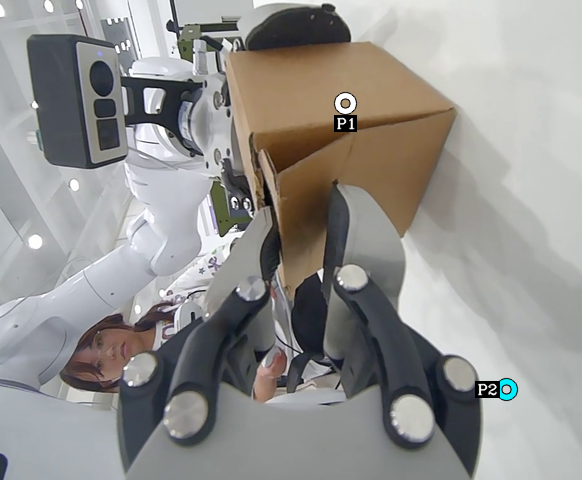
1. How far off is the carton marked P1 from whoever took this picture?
Looks like 4.3 inches.
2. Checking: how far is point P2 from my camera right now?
The depth is 4.8 inches.
